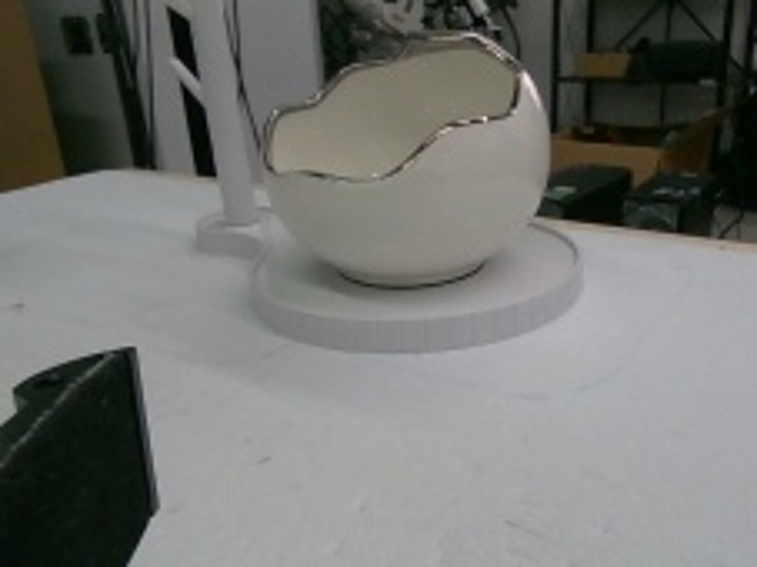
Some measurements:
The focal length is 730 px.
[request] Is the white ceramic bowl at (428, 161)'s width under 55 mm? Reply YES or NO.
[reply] NO
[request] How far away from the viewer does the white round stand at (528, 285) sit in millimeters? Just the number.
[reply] 322
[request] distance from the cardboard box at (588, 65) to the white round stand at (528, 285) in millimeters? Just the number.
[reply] 2794
